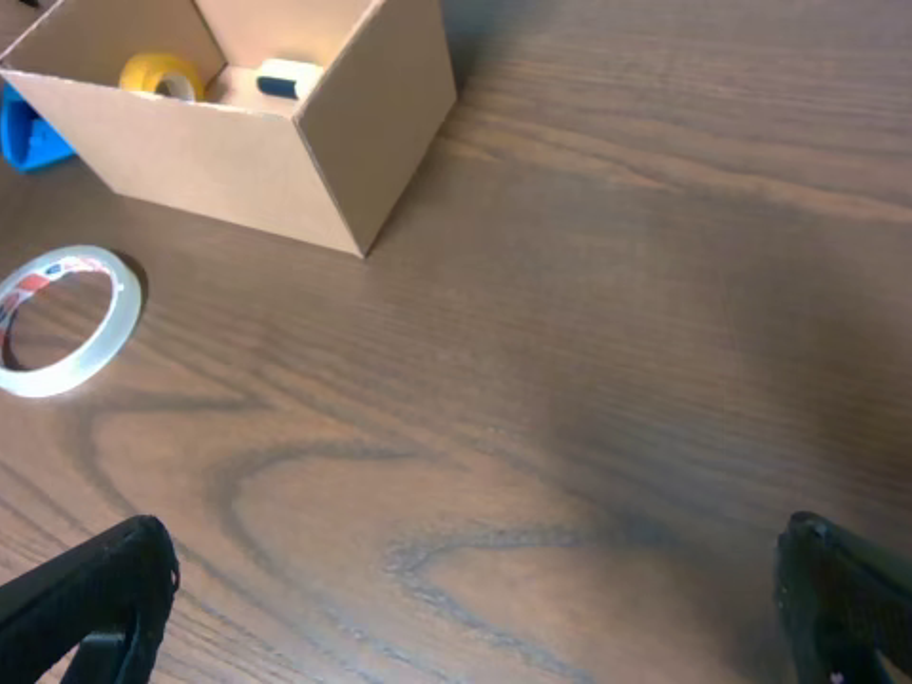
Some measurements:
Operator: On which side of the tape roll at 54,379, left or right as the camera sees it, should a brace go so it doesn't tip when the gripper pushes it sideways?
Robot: Left
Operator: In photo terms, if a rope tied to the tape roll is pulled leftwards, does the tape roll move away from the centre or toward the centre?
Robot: Away from the centre
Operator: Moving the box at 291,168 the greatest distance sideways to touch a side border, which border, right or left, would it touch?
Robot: Right
